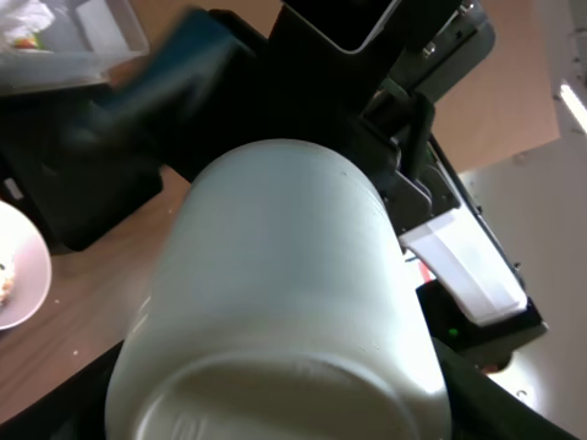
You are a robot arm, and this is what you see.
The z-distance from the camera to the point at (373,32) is 0.138 m.
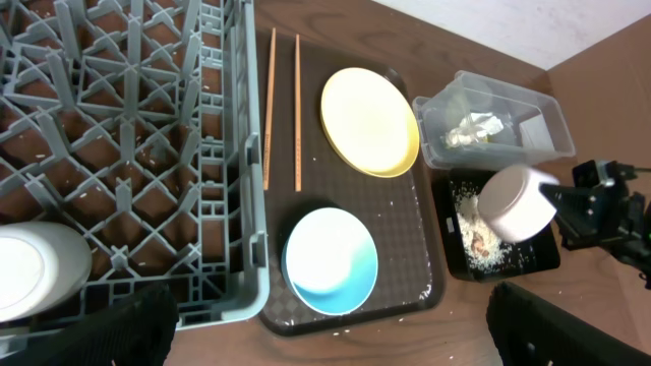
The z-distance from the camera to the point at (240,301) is 0.289 m.
